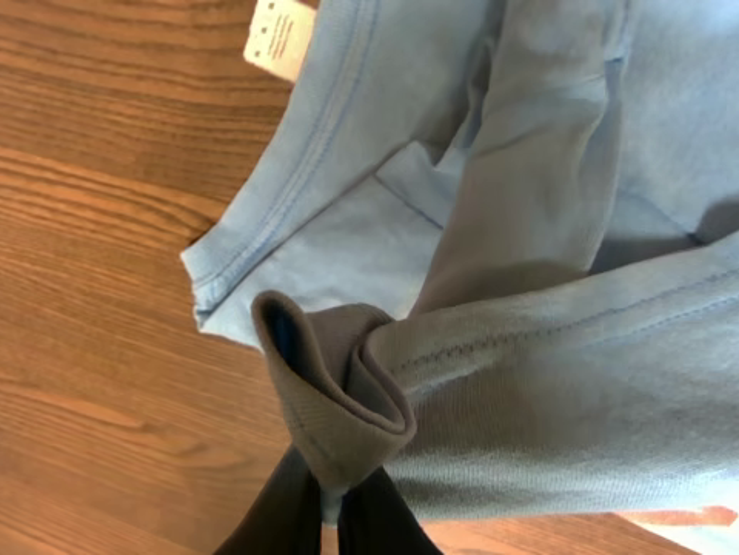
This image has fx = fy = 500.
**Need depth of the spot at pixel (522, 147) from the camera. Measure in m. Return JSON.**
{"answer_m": 0.163}

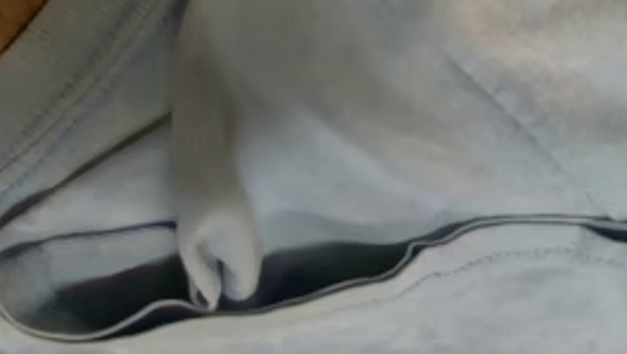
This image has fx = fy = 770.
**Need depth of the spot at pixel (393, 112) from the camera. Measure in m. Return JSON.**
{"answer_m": 0.181}

